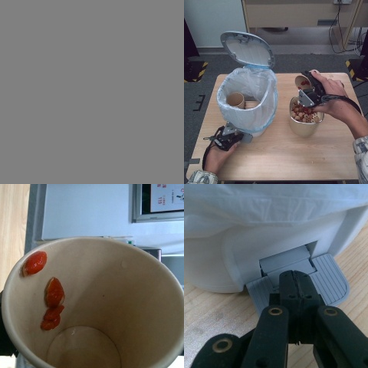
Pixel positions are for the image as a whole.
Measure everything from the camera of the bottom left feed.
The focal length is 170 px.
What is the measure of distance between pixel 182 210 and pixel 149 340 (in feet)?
4.91

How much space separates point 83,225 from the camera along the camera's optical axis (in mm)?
1483

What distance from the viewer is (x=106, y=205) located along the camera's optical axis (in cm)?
145.2

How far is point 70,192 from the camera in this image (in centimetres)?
152.8

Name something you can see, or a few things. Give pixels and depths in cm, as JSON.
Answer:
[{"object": "framed instruction poster", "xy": [182, 201], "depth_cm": 133.8}]

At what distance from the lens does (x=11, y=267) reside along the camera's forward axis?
1.312 ft

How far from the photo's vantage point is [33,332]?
9.0cm

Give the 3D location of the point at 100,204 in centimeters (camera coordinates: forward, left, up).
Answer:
(146.3, -7.3, 62.2)

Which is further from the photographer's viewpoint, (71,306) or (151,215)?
(151,215)

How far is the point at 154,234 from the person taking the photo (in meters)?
1.38

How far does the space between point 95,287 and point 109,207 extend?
1458mm

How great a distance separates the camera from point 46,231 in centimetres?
155.7

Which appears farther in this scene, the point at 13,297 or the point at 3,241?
the point at 3,241

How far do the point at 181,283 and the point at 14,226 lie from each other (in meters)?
1.97

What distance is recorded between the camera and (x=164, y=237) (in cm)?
144.1

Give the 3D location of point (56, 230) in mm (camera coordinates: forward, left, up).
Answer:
(1535, 336, 428)

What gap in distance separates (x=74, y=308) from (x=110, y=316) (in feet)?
0.09

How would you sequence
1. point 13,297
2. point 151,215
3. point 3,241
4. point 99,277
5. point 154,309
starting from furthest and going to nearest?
point 151,215 > point 3,241 > point 99,277 > point 154,309 > point 13,297
